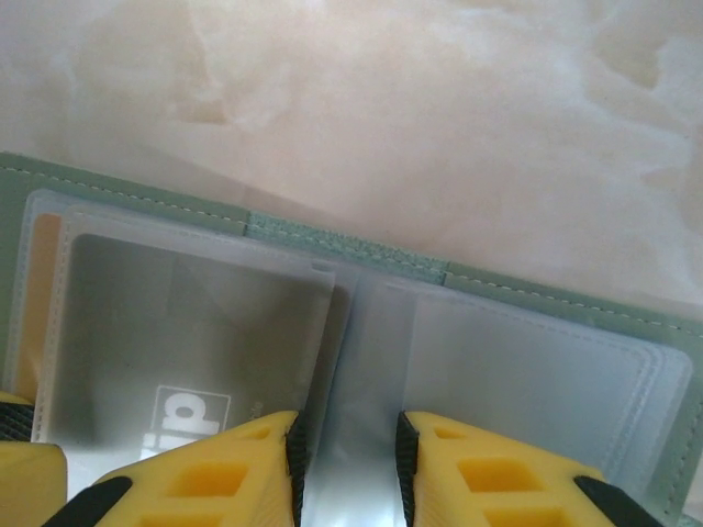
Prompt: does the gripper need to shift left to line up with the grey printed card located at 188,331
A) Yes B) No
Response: A) Yes

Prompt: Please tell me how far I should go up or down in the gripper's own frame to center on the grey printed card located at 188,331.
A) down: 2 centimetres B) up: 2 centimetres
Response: B) up: 2 centimetres

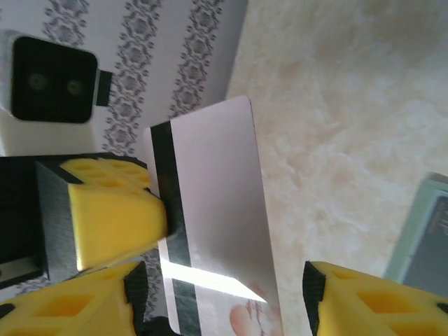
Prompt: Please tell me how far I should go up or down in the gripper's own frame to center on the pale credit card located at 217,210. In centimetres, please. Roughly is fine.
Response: Up: 2 centimetres.

